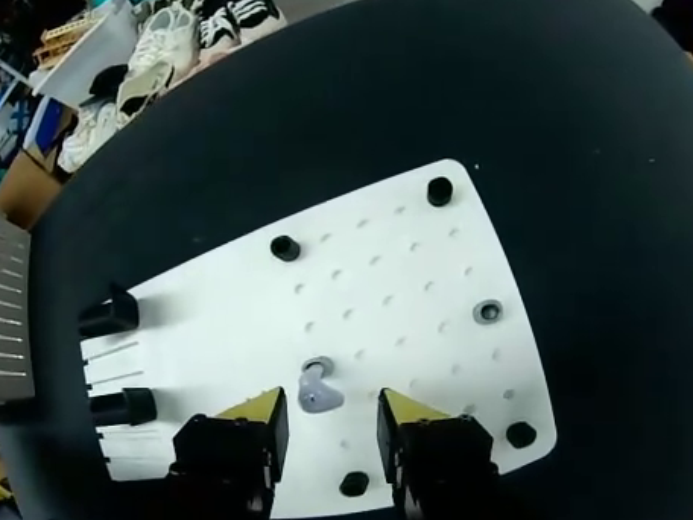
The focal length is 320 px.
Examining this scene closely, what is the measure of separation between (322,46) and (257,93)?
64mm

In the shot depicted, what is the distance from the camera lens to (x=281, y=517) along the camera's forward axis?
0.425 ft

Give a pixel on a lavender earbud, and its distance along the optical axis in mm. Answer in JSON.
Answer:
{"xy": [318, 386], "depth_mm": 116}

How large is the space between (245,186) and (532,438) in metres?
0.209

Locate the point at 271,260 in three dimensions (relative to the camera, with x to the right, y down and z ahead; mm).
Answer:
(-39, 0, 165)

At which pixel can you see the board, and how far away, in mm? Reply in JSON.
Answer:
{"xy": [373, 286], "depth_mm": 150}

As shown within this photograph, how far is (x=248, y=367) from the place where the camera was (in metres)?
0.154

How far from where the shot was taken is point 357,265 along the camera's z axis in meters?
0.155

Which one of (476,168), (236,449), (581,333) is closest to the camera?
(236,449)

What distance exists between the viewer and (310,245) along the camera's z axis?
0.162 meters

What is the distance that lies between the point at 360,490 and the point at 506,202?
0.159 m

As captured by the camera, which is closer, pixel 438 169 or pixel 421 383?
pixel 421 383

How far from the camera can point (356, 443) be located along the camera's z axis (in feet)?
0.439

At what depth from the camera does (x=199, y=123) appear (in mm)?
219

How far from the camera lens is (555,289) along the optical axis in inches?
5.39

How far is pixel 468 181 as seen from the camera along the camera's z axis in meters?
0.152

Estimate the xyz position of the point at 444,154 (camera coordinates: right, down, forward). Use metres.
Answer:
(0.055, -0.059, 0.167)

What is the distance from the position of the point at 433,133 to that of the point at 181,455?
19.0 centimetres
